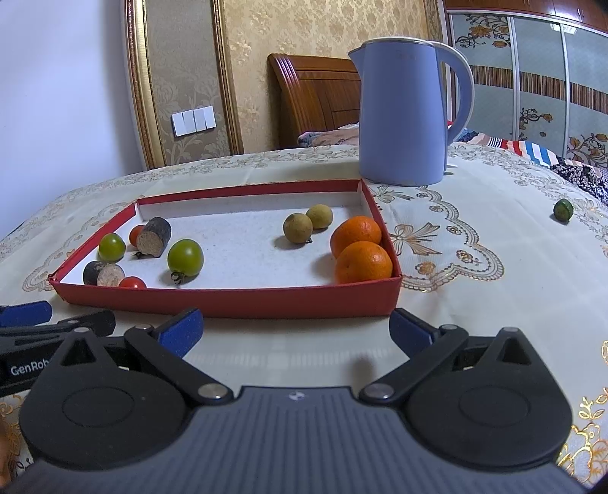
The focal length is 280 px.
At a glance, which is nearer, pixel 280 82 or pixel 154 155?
pixel 154 155

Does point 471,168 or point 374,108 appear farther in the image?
point 471,168

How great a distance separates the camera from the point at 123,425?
4.0 centimetres

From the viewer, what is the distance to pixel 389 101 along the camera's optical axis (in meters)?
0.364

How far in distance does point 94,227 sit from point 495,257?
0.562 metres

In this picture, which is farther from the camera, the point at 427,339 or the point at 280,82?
the point at 280,82

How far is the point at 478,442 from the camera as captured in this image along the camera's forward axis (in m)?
0.035

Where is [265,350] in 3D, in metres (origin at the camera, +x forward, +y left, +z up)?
(0.172, 0.020, -0.070)

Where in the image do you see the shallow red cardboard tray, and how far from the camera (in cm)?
(228, 300), 18.4 cm

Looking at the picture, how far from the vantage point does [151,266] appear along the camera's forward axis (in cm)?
27.0

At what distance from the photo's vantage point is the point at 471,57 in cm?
232.8

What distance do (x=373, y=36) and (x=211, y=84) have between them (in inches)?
50.89

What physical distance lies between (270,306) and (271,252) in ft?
0.297

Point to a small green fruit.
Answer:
(562,209)

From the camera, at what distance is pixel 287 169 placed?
520 mm

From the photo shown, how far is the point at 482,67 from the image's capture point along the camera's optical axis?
89.84 inches

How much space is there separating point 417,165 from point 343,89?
3.967ft

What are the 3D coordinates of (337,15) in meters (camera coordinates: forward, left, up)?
(1.267, -0.240, 1.344)

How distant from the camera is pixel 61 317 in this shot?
0.664ft
